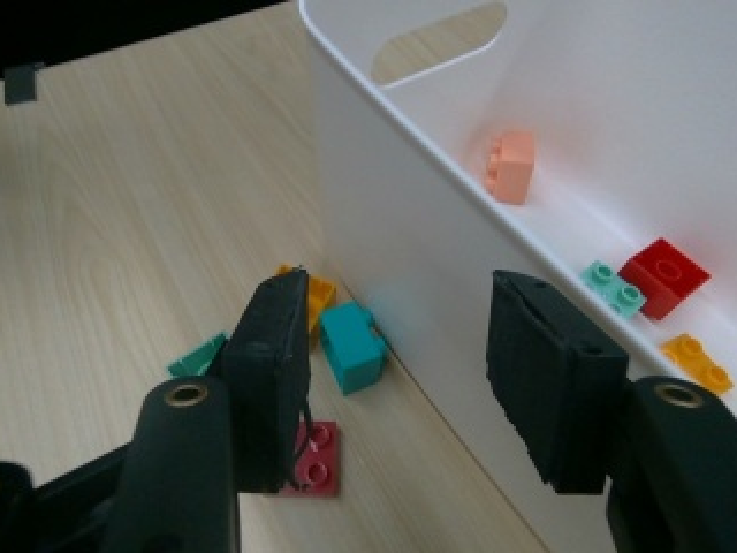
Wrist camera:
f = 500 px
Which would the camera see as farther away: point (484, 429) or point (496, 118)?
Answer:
Point (496, 118)
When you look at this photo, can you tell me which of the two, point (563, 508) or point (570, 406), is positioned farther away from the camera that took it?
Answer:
Point (563, 508)
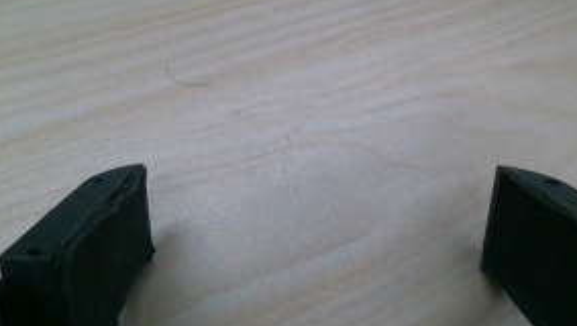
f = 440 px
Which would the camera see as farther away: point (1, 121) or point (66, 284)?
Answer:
Point (1, 121)
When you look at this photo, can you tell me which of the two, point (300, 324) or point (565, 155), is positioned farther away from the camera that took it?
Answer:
Point (565, 155)
